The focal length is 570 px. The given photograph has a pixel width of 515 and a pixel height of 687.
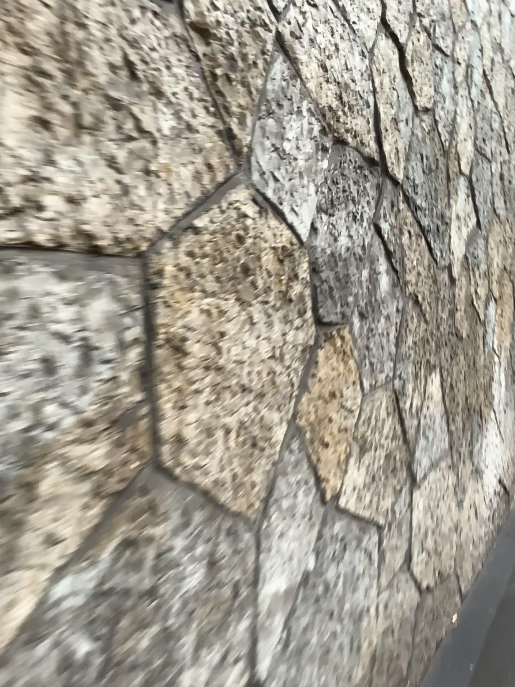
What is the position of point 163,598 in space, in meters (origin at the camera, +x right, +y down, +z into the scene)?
(-0.15, 0.42, 0.90)

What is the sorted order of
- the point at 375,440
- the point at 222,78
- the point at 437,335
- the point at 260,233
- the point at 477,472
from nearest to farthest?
the point at 222,78, the point at 260,233, the point at 375,440, the point at 437,335, the point at 477,472

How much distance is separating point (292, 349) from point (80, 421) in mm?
580

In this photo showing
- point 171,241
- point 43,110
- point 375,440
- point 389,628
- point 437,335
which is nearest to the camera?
point 43,110

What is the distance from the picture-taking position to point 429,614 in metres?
2.12

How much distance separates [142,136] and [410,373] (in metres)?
1.31

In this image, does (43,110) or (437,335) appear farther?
(437,335)

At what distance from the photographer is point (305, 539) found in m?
1.31

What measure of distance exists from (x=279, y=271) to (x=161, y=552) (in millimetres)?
593

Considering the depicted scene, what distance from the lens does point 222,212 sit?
40.2 inches

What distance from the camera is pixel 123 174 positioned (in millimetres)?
819

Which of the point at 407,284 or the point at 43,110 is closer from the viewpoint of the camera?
the point at 43,110

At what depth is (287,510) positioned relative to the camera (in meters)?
1.24

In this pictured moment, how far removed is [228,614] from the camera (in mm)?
1042

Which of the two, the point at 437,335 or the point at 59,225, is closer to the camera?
the point at 59,225

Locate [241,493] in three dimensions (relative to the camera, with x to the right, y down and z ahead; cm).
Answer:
(-3, 30, 109)

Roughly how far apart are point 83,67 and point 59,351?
38 cm

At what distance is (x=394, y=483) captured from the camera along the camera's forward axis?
70.5 inches

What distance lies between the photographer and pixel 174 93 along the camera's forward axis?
0.92 metres

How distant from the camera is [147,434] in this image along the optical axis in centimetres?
87

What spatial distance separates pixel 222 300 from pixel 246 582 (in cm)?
54

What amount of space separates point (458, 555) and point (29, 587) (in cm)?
224

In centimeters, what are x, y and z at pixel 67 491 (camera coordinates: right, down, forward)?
(-25, 20, 74)
